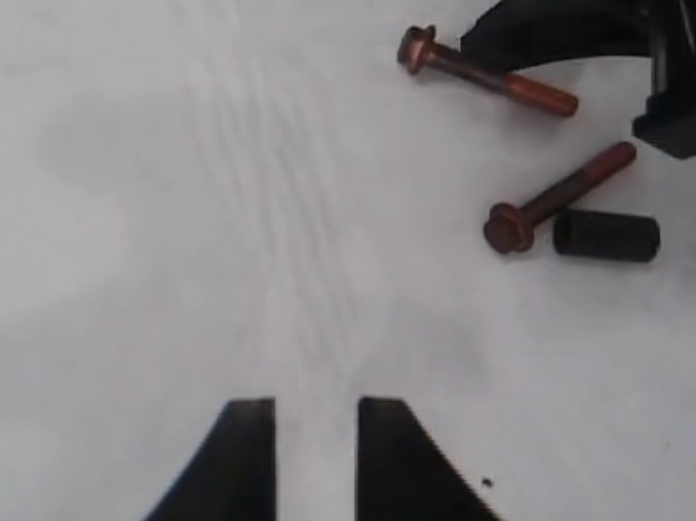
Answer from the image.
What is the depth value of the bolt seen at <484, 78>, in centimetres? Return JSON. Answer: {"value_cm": 35.1}
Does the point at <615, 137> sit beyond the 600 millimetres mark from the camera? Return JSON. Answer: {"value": false}
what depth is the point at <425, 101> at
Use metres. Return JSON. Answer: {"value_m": 0.349}
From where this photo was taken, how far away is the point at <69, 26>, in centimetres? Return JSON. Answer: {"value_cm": 32.9}
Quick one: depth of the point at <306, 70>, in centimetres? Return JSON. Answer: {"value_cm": 34.3}
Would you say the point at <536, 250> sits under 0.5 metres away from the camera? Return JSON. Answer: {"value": true}
